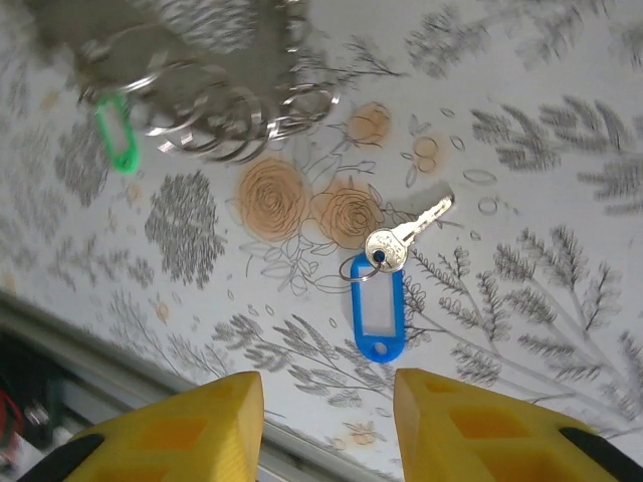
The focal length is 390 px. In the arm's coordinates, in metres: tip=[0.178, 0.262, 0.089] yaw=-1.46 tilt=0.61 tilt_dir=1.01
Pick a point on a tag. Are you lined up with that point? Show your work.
Tag: at (378, 296)
Spot straight below the gripper: (416, 314)
Offset right in the picture ≈ -0.016 m
Offset up in the picture ≈ 0.007 m
Picture right, in the arm's axes = (cos(yaw), sin(yaw)) = (cos(-1.46), sin(-1.46)) = (0.111, -0.994)
Picture up, in the arm's axes = (-sin(yaw), cos(yaw)) = (0.994, 0.111)
Move = offset right * picture right + offset up * picture up = -0.016 * (0.111, -0.994) + 0.007 * (0.994, 0.111) = (0.005, 0.017) m
Goal = tip + move = (0.178, 0.262) + (0.005, 0.017) = (0.183, 0.279) m
Distance to move = sqrt(0.005^2 + 0.017^2) = 0.018 m
Lined up (within 0.02 m)? 0.018 < 0.02, so yes
